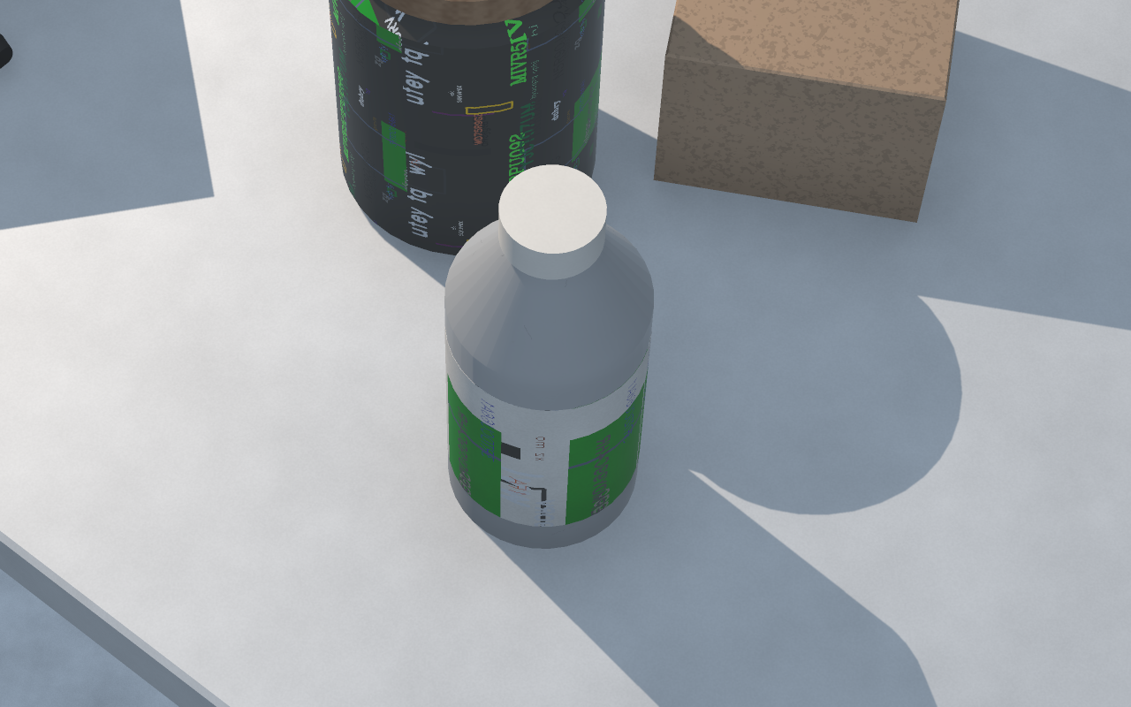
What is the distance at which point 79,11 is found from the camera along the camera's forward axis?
0.961 m

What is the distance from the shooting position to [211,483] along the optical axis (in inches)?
33.93

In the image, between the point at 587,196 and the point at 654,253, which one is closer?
the point at 587,196

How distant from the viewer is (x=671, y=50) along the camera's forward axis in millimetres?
870

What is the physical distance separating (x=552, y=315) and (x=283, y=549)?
145 mm

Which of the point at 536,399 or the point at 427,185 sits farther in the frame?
the point at 427,185

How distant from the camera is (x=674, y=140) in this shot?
0.907 m

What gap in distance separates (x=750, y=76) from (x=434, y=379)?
0.469ft

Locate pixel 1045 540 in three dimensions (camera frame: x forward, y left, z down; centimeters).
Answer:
(85.9, -15.3, 6.0)

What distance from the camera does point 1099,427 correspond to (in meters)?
0.882

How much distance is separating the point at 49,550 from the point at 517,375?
0.178m

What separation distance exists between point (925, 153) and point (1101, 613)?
0.529 ft

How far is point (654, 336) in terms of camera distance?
35.26 inches

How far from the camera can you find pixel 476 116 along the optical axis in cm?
83.7

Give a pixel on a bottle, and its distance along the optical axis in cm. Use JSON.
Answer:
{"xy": [546, 363], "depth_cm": 76.4}

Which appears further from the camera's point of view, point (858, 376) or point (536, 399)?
point (858, 376)

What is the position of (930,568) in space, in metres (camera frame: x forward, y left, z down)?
(0.853, -0.116, 0.068)

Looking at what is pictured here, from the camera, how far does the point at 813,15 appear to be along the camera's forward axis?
0.879 metres
